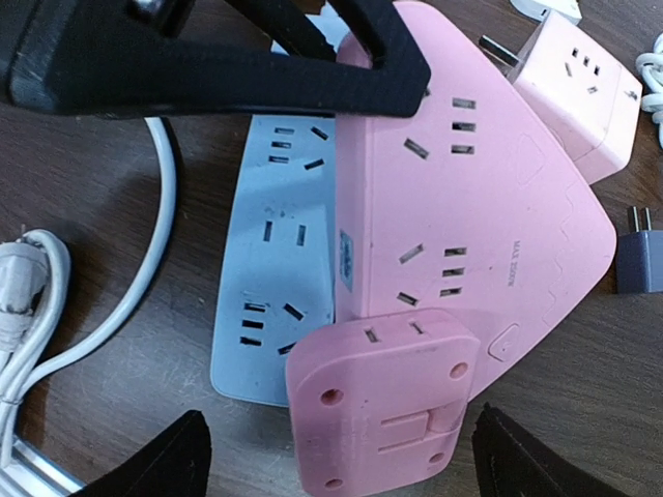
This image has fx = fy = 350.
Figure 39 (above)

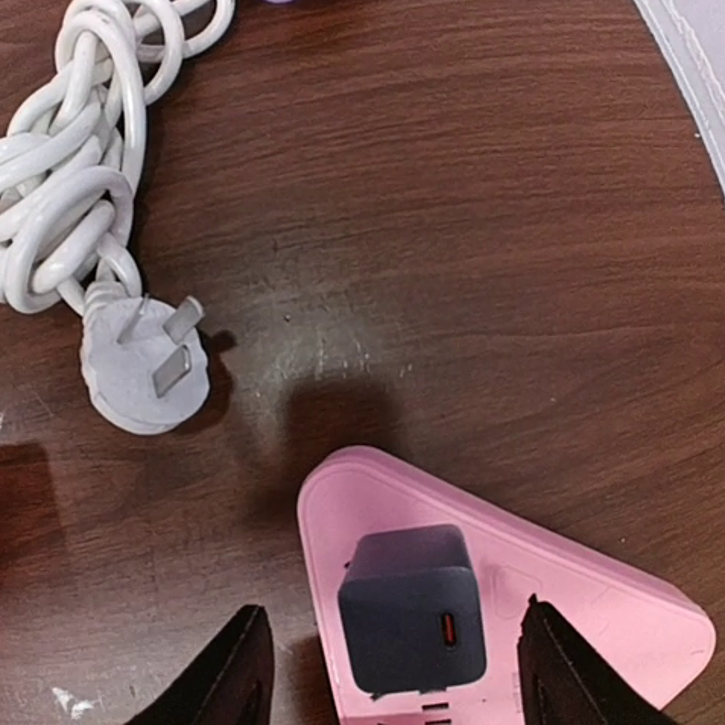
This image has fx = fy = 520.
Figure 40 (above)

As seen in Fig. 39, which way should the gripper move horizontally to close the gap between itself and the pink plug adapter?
right

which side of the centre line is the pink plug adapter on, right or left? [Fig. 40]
right

